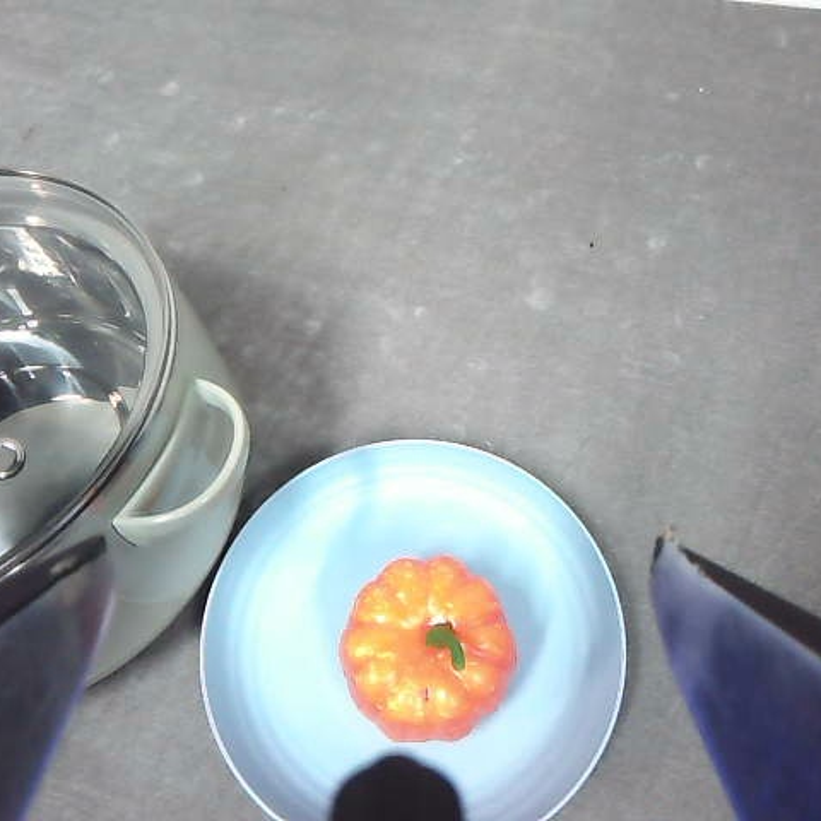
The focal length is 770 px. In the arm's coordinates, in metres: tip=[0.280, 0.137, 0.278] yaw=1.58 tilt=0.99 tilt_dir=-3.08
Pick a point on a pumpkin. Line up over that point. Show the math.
Pumpkin: pixel (428, 647)
Spot straight below the gripper: (420, 803)
Gap right in the picture ≈ 0.006 m
Gap up in the picture ≈ 0.050 m
Picture right, in the arm's axes = (cos(yaw), sin(yaw)) = (cos(1.58), sin(1.58)) = (-0.009, 1.000)
Picture up, in the arm's axes = (-sin(yaw), cos(yaw)) = (-1.000, -0.009)
Move = gap right × picture right + gap up × picture up = 0.006 × (-0.009, 1.000) + 0.050 × (-1.000, -0.009) = (-0.050, 0.006) m
New position = tip + move = (0.280, 0.137) + (-0.050, 0.006) = (0.230, 0.143) m
Length of the move = √((-0.050)² + 0.006²) = 0.050 m
Lined up before moving (within 0.02 m)? 0.050 ≥ 0.02, so no
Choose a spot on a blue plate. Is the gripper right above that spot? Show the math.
Blue plate: pixel (560, 685)
Spot straight below the gripper: (420, 803)
Gap right in the picture ≈ 0.067 m
Gap up in the picture ≈ 0.049 m
Picture right, in the arm's axes = (cos(yaw), sin(yaw)) = (cos(1.58), sin(1.58)) = (-0.009, 1.000)
Picture up, in the arm's axes = (-sin(yaw), cos(yaw)) = (-1.000, -0.009)
Move = gap right × picture right + gap up × picture up = 0.067 × (-0.009, 1.000) + 0.049 × (-1.000, -0.009) = (-0.050, 0.067) m
New position = tip + move = (0.280, 0.137) + (-0.050, 0.067) = (0.230, 0.204) m
Length of the move = √((-0.050)² + 0.067²) = 0.084 m
Lined up (within 0.02 m)? 0.084 ≥ 0.02, so no
